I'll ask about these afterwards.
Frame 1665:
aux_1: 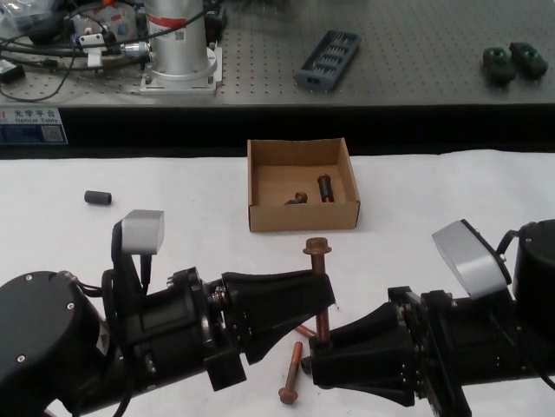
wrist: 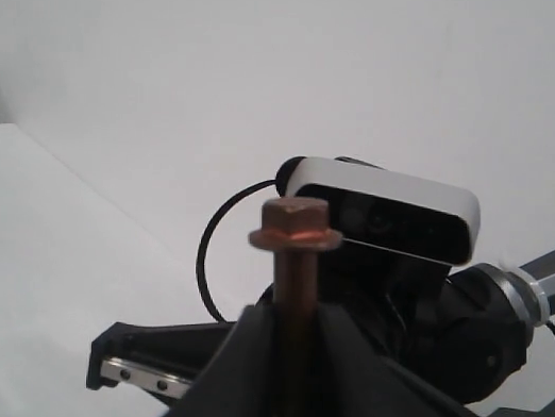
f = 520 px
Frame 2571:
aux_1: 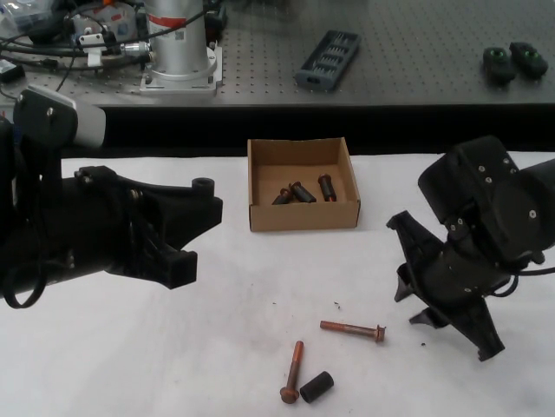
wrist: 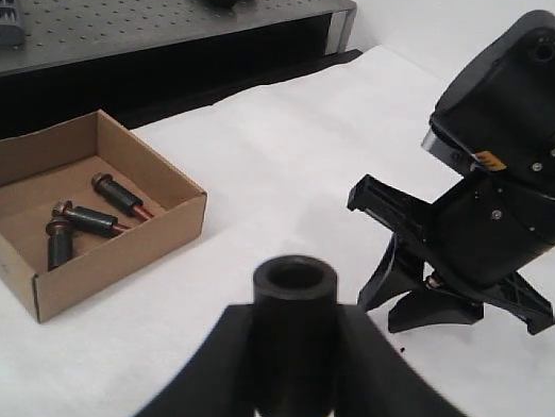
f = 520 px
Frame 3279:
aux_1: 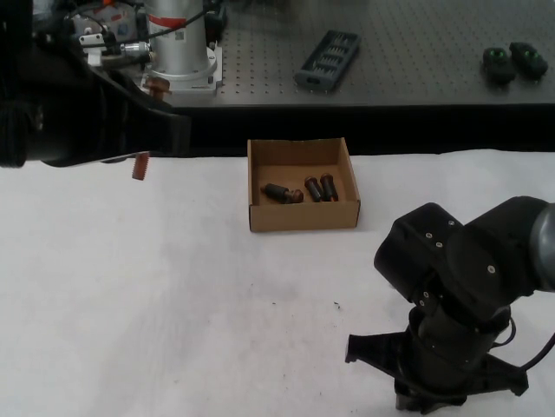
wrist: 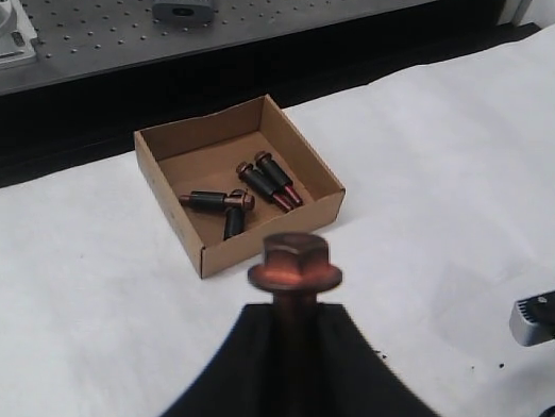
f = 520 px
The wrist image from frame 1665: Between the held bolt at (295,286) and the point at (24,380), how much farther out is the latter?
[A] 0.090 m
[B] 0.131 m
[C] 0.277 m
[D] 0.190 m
C

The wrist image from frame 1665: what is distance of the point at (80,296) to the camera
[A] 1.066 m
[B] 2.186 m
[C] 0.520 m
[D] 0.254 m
C

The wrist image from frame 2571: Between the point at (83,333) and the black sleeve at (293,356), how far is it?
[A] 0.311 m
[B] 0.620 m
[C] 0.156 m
A

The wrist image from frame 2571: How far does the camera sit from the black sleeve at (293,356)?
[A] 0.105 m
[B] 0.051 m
A

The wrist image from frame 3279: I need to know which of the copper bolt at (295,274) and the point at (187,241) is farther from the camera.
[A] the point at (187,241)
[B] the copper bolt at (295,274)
A

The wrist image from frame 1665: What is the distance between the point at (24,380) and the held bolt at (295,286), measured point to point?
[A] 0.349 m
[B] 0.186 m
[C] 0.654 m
A

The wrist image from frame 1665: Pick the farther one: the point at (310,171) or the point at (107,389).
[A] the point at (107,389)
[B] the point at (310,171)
A

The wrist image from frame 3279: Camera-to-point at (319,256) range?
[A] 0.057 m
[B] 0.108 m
B

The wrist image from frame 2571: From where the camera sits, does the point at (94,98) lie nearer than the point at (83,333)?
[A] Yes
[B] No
B

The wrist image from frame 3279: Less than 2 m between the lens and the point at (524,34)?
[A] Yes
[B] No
A

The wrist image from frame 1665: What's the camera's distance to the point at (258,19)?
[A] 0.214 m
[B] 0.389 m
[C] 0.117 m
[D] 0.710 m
D

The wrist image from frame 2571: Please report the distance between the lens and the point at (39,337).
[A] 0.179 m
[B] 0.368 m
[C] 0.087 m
B

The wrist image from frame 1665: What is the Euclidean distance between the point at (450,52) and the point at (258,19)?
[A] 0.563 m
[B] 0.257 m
B

